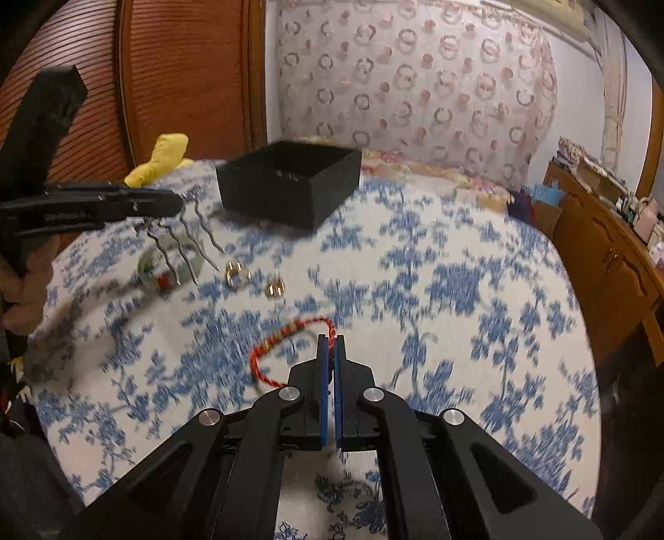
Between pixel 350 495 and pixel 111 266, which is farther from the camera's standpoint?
pixel 111 266

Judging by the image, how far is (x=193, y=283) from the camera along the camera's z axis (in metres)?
0.20

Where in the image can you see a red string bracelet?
(285, 333)

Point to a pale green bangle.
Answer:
[147, 266]

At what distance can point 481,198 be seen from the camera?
3.252 ft

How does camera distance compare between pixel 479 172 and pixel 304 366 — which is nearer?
pixel 304 366

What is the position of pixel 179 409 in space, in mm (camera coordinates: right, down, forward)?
(-92, 79, 121)

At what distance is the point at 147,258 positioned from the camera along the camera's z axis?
21.5cm

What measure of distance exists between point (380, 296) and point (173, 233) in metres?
0.23

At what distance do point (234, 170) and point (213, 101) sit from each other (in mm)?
1066

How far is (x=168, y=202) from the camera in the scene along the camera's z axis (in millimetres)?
149

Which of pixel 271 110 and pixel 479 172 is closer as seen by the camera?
pixel 479 172

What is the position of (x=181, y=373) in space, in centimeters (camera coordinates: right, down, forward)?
(-9.8, 6.1, 13.9)

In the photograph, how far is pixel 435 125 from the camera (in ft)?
5.24

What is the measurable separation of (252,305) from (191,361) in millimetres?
62

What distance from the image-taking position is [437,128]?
1604 millimetres

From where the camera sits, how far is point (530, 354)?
14.8 centimetres

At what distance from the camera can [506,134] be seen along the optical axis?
4.461 feet

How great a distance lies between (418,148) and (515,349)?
2.05 metres

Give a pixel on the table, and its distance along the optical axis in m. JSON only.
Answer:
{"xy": [415, 266], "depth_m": 0.217}
